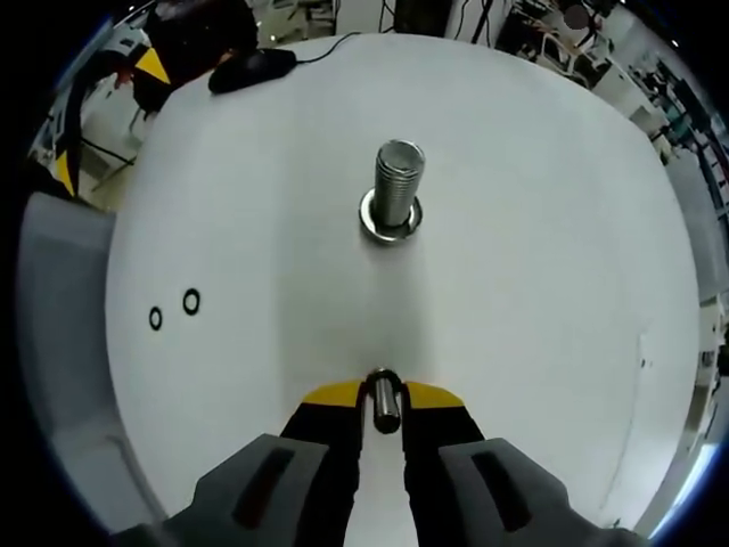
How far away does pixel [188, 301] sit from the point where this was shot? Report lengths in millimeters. 136 millimeters
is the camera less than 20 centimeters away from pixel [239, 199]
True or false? True
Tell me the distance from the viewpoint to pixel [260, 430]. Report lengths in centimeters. 12.2 centimeters
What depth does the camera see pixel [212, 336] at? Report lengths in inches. 5.2 inches
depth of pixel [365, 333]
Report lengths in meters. 0.136 meters
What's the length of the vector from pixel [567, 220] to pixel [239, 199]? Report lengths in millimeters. 265 millimeters
